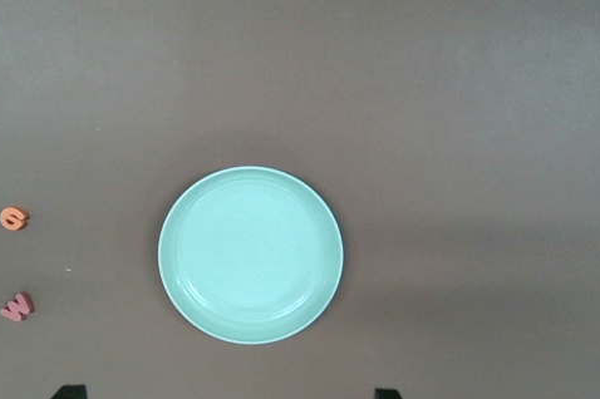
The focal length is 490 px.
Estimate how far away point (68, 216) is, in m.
0.538
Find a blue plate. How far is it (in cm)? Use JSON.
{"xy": [251, 257], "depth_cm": 54.1}
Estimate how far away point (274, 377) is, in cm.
57.7
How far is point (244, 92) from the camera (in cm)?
51.0
